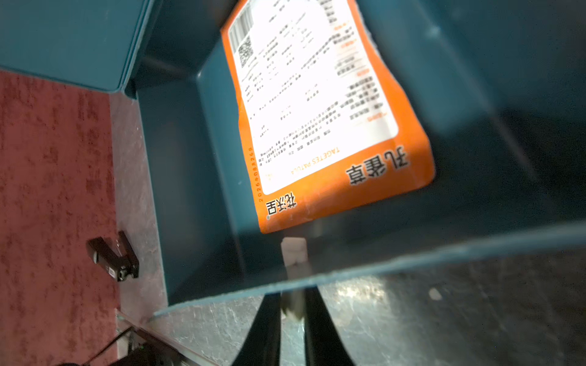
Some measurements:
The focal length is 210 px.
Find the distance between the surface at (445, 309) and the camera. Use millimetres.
Around 90 mm.

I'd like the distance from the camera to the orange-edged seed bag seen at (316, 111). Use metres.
Depth: 0.114 m.

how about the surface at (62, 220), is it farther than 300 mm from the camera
Yes.

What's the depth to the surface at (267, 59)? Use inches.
Estimated at 5.4 in.

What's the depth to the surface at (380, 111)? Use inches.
Roughly 3.8 in.

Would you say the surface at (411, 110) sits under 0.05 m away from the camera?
No.

